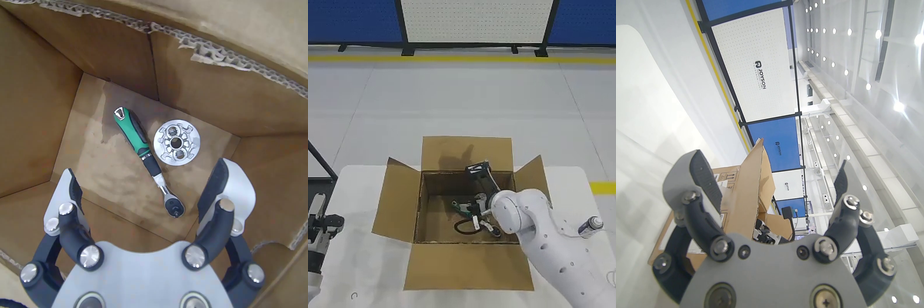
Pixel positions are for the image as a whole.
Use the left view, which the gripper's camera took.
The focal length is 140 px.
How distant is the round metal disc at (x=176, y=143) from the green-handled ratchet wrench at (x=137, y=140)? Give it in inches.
2.7
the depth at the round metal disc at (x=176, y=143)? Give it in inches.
7.1
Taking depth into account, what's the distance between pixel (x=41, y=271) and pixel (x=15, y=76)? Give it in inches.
7.7
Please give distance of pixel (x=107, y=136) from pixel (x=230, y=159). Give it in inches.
8.4
